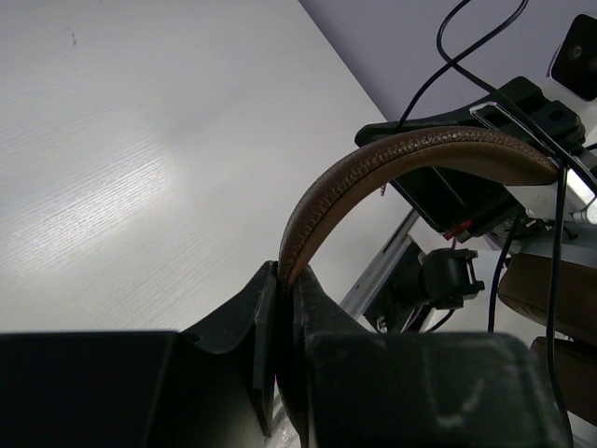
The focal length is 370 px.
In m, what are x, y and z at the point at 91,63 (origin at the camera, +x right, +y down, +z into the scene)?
(-0.268, -0.211, 0.462)

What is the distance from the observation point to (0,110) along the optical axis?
39.2 centimetres

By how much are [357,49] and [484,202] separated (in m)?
0.62

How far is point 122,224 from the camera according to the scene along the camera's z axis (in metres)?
0.43

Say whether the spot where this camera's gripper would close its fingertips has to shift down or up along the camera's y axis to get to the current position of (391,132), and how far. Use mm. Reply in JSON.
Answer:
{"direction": "up", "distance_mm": 72}

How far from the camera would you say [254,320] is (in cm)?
8.6

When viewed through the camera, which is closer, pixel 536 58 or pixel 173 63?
pixel 173 63

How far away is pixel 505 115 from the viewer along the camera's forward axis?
221 mm

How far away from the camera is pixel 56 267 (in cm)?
37.8

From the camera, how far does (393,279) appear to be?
620 mm

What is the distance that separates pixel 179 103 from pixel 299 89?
234mm

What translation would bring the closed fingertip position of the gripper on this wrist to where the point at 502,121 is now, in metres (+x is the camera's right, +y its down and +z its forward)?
(0.131, -0.083, 0.076)

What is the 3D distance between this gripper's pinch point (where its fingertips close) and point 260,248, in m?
0.37

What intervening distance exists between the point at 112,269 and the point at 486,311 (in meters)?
0.71

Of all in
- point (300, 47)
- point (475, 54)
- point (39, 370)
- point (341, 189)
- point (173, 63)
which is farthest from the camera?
point (300, 47)

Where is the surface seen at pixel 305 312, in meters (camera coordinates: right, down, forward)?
(0.001, 0.021, 0.091)

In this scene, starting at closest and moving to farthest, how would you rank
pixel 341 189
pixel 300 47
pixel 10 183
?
pixel 341 189 < pixel 10 183 < pixel 300 47

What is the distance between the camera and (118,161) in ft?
1.46

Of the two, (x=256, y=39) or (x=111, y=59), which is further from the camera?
(x=256, y=39)

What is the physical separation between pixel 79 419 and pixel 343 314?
6.7 cm

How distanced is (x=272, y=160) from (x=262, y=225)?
0.11 m

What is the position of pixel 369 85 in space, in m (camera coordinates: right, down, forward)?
(0.145, -0.304, 0.770)

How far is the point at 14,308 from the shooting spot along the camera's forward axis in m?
0.35

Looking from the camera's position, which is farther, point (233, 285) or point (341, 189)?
point (233, 285)

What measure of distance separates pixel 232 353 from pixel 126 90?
1.706 feet

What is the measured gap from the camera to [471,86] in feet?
2.17

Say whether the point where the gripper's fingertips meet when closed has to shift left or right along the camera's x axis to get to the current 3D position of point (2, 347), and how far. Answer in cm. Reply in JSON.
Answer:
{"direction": "left", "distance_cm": 2.2}
